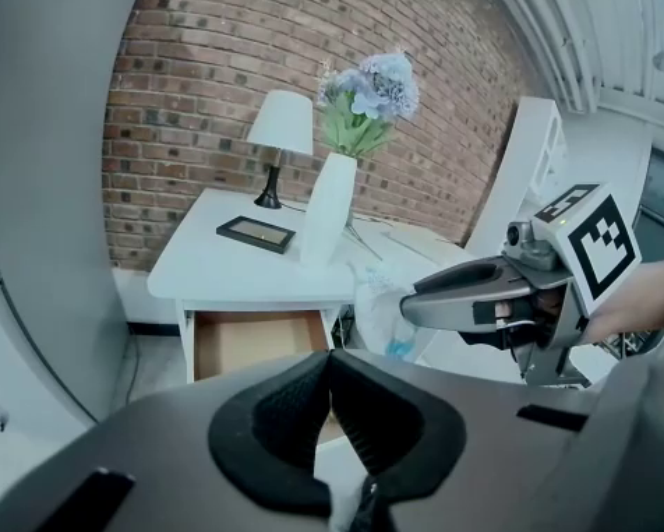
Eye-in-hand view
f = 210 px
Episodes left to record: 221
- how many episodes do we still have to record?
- There are 221 episodes left to record.
- Does the gap between the lens and the drawer near (251, 341) exceed 200 millimeters? Return a boolean.
- true
- which one closer to camera, the point at (366, 105) or the point at (461, 198)? Answer in a sentence.
- Of the point at (461, 198) and the point at (366, 105), the one nearer the lens is the point at (366, 105).
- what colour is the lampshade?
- white
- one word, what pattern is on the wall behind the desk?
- brick
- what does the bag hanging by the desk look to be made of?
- clear thin plastic
